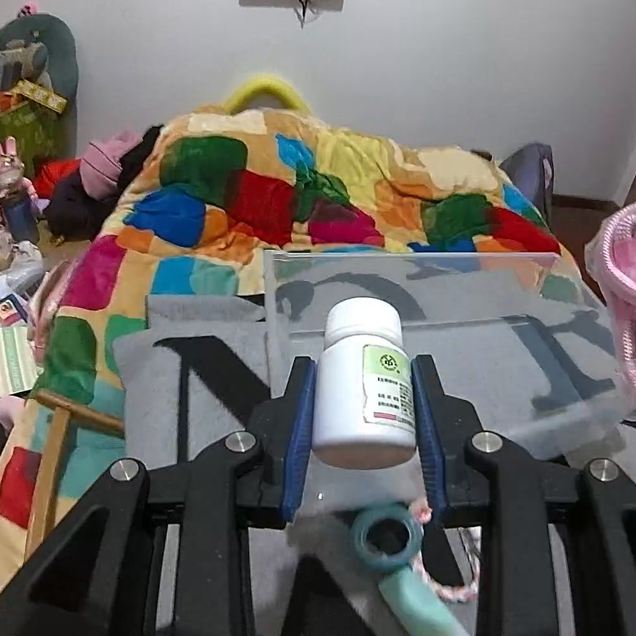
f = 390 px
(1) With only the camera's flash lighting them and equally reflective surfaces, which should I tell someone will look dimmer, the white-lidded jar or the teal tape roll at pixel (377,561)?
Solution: The teal tape roll.
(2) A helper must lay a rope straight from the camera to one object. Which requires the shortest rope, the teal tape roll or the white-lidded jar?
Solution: The white-lidded jar.
